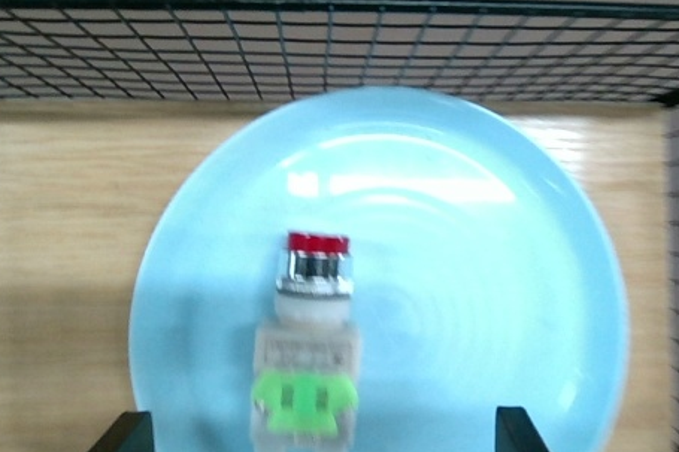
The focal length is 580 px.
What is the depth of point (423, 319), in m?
0.24
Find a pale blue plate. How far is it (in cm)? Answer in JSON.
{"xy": [490, 297], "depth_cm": 24.3}
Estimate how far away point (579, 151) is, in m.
0.26
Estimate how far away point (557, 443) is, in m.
0.24
